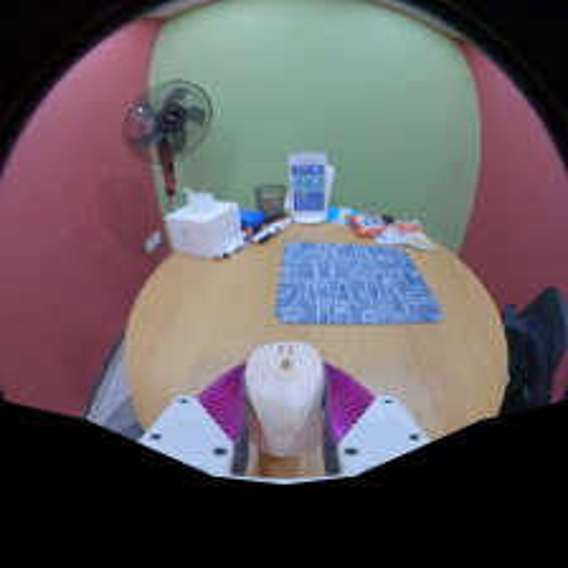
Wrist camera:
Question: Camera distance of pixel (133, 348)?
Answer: About 10.9in

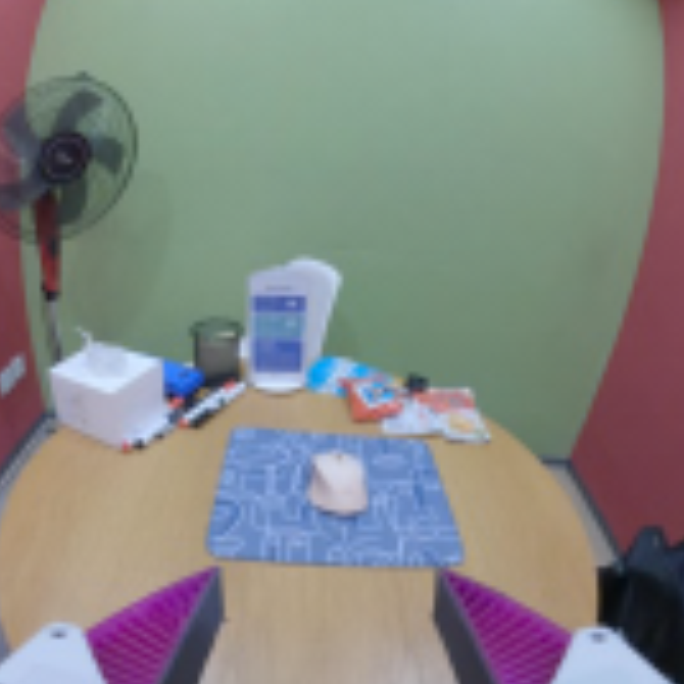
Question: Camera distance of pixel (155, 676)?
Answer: About 3.0in

